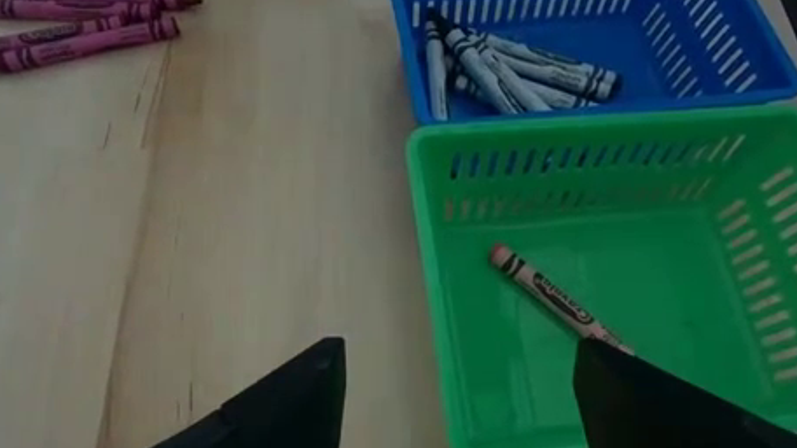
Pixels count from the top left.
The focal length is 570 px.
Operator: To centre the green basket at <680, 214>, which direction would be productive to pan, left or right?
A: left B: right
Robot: B
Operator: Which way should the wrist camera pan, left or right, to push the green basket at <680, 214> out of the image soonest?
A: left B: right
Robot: A
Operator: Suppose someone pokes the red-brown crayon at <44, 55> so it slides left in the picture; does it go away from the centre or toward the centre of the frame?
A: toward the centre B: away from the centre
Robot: B
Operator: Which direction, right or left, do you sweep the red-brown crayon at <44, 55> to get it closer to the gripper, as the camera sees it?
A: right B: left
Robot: A
